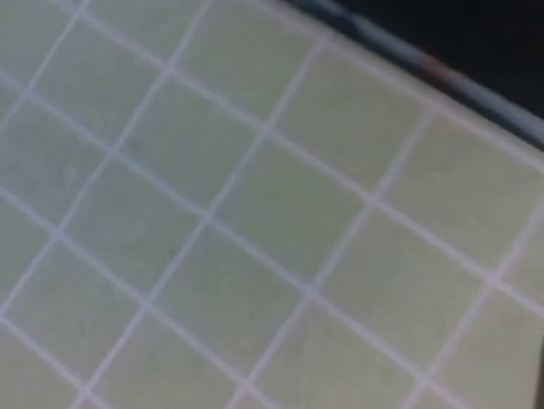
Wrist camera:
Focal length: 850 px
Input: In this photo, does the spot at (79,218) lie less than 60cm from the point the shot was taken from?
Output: Yep.
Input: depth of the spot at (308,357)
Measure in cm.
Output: 29.7
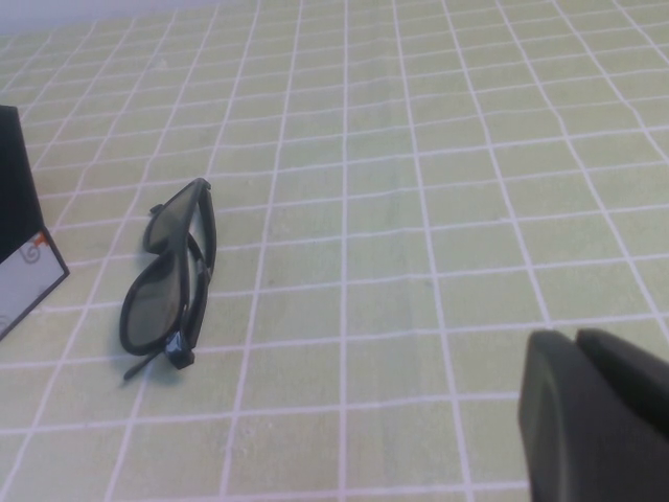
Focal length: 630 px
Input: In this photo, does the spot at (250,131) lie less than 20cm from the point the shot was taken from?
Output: Nope.
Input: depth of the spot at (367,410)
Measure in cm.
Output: 28.1
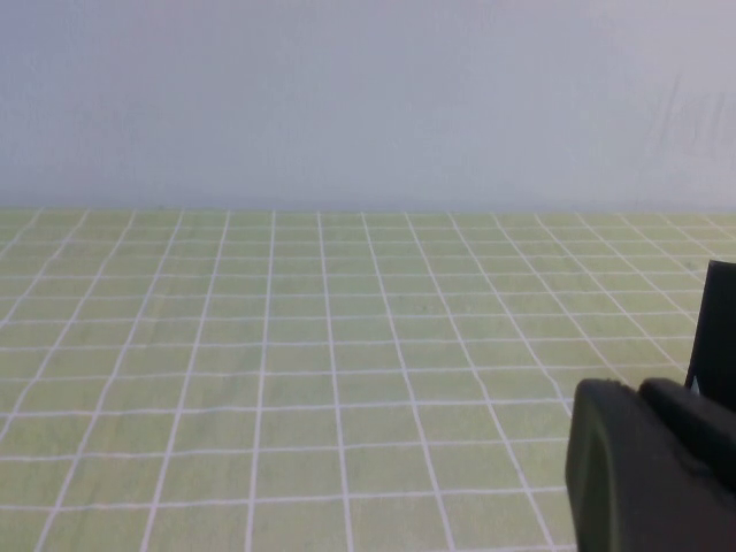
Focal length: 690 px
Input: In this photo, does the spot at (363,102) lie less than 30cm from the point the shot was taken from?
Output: Nope.
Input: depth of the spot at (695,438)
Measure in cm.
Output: 9.1
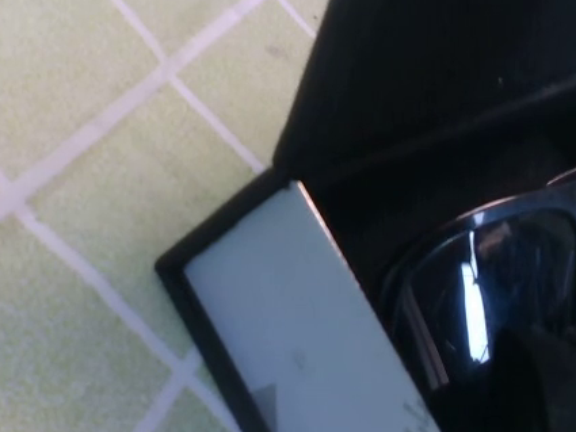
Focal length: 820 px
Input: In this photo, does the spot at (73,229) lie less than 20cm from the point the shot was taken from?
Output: Yep.
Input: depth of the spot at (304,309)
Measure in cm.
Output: 12.4
